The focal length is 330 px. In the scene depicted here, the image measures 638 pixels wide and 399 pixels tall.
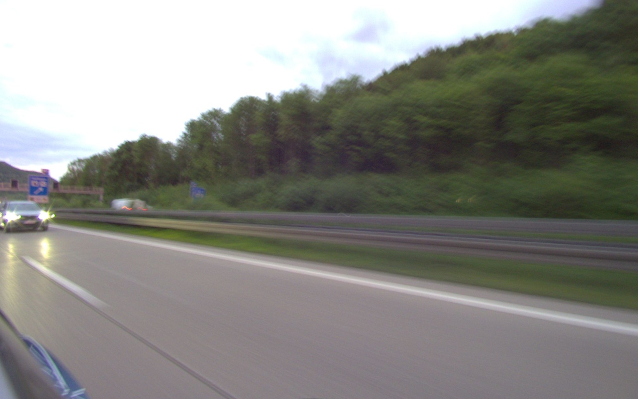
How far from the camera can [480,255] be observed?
6.20 m

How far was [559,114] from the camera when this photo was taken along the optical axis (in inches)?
1140

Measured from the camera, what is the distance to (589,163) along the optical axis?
2711cm

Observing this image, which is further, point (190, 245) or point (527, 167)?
point (527, 167)

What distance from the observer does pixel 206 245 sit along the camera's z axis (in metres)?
11.8

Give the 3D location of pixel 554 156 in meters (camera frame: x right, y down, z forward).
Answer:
(21.81, -3.70, 30.07)

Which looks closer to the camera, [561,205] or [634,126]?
[561,205]

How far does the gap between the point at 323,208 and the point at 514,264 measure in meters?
34.4

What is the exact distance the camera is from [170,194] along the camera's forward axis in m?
75.5

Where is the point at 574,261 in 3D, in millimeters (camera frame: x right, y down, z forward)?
(4194, 995, 5343)

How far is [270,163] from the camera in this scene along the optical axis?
62918 mm

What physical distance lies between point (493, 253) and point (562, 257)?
101 centimetres

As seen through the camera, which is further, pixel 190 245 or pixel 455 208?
pixel 455 208

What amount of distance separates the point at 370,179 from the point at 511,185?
16.1 m

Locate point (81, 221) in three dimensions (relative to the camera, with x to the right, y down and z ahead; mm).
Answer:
(-17571, 1693, 25059)

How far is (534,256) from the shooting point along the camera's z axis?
5670mm

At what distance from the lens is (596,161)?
2712cm

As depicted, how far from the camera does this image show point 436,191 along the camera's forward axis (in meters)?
33.9

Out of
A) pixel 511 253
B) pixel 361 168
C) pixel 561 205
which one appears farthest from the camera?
pixel 361 168

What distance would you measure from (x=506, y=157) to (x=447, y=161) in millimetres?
5842

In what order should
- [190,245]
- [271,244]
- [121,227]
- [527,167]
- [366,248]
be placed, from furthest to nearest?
[527,167], [121,227], [190,245], [271,244], [366,248]

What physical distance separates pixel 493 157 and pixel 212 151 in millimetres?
60698

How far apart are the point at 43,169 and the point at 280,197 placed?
1189 inches
